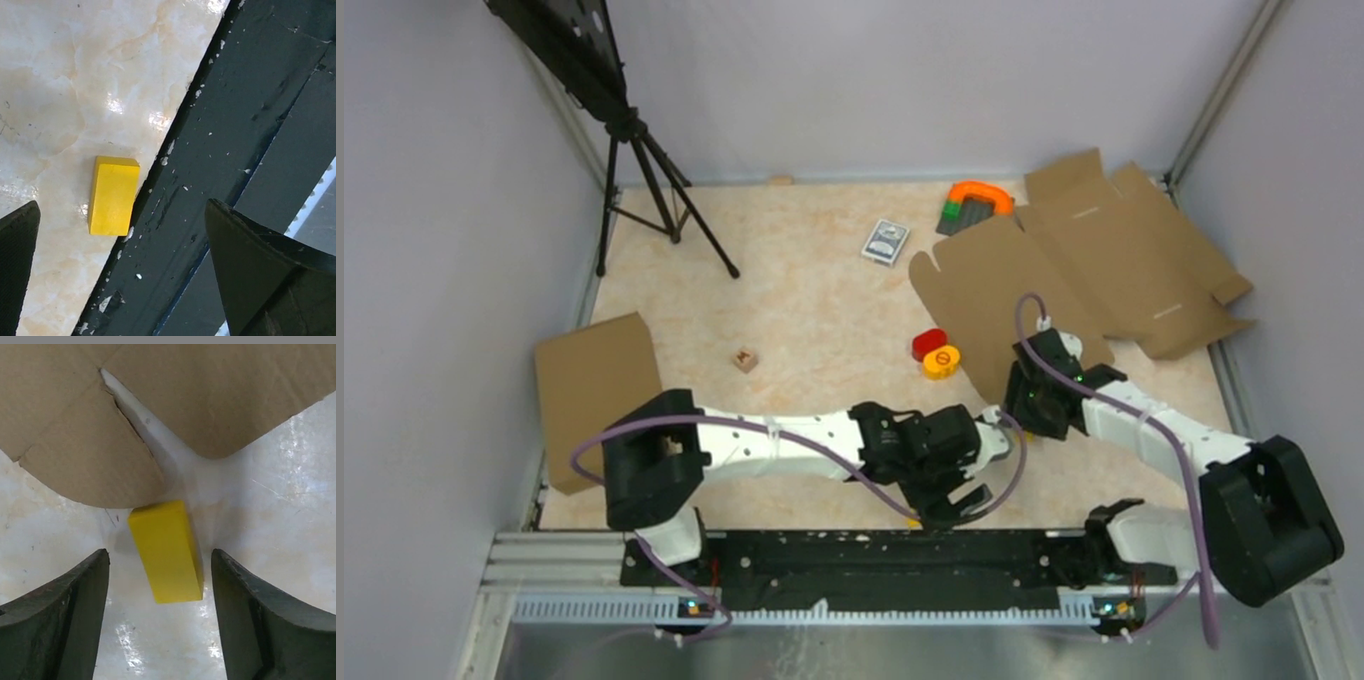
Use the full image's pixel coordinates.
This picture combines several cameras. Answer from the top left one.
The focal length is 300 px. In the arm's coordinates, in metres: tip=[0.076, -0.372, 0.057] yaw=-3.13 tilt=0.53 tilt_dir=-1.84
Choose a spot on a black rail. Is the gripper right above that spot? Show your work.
Black rail: pixel (243, 139)
Spot straight below the gripper: (114, 179)
Offset right in the picture: about 0.085 m
Offset up in the picture: about 0.019 m
Picture right, in the arm's axes = (cos(yaw), sin(yaw)) = (cos(-3.13), sin(-3.13)) = (-1.000, -0.012)
Picture up, in the arm's axes = (-sin(yaw), cos(yaw)) = (0.012, -1.000)
Move = offset right * picture right + offset up * picture up = 0.085 * (-1.000, -0.012) + 0.019 * (0.012, -1.000) = (-0.085, -0.020) m
New position = tip + move = (0.076, -0.372) + (-0.085, -0.020) = (-0.009, -0.392) m
Length of the move = sqrt((-0.085)^2 + (-0.020)^2) = 0.087 m
Lined up (within 0.02 m)? 0.087 >= 0.02, so no
